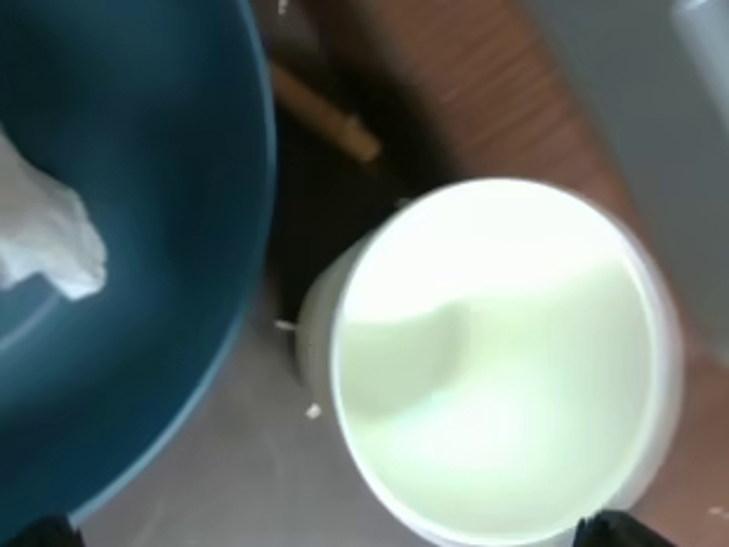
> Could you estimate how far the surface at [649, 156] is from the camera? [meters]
I'd estimate 0.249 meters.
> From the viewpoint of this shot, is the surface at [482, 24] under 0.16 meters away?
no
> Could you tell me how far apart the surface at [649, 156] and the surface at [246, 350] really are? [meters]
Estimated: 0.141 meters.
